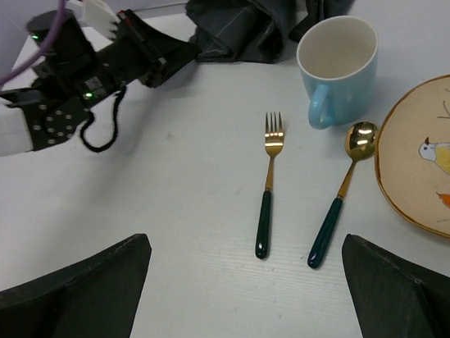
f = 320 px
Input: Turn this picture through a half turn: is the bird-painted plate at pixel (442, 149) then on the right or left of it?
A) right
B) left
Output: B
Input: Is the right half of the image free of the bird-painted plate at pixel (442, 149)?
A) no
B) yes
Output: A
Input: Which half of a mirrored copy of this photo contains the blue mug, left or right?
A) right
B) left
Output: B
